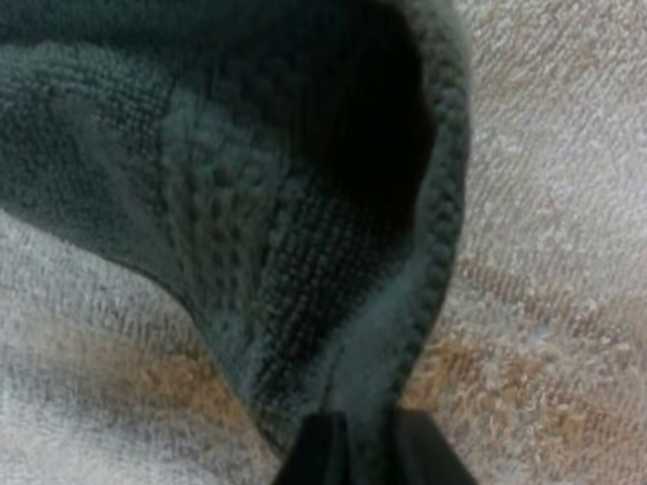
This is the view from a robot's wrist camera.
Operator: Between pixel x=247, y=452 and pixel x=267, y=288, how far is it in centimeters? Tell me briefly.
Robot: Roughly 8.6 cm.
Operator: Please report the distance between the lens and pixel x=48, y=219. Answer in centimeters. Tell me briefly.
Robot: Looks like 16.4 cm.
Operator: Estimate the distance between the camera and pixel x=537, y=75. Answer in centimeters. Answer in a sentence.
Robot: It's about 21.1 cm away.
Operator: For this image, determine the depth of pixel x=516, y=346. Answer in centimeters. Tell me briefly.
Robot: 21.4 cm, roughly.
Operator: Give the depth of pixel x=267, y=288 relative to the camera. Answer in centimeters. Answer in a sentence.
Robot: The depth is 14.1 cm.
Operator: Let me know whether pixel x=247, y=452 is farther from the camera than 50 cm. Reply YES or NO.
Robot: NO.
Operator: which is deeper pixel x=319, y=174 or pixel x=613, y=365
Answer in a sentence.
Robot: Pixel x=613, y=365 is the farther one.
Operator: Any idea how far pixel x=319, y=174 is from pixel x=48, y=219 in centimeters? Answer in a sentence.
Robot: It's about 6.1 cm.
